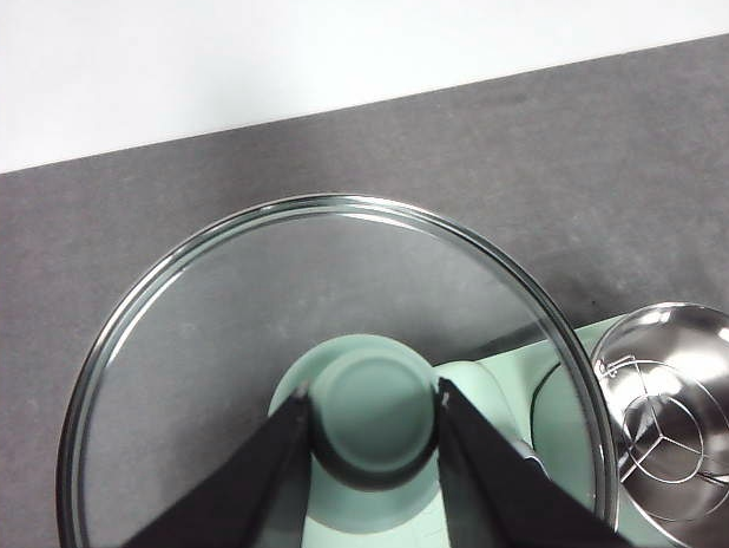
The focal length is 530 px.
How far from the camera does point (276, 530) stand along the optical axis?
92mm

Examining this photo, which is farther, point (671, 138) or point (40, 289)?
point (671, 138)

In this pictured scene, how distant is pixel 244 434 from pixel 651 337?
321 millimetres

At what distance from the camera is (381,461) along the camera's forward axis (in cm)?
10.6

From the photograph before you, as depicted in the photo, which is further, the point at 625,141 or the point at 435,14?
the point at 625,141

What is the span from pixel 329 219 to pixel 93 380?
0.084 m

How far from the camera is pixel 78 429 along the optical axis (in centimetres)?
14.8

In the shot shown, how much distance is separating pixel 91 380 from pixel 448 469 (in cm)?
10.5

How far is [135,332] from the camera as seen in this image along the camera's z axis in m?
0.159

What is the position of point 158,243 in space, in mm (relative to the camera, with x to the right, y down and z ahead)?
(-191, -28, 503)

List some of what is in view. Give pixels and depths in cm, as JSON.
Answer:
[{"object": "steel rack", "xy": [677, 403], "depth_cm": 40.3}]

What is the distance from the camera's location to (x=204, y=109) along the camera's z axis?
52.8 cm

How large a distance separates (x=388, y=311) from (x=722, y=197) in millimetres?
392

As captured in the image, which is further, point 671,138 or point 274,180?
point 671,138

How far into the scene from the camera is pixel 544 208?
0.550m

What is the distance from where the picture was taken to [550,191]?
55.9cm

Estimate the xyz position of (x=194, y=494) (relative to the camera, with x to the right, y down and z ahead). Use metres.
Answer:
(-0.025, 0.032, 0.079)

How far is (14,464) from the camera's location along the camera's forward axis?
412 mm
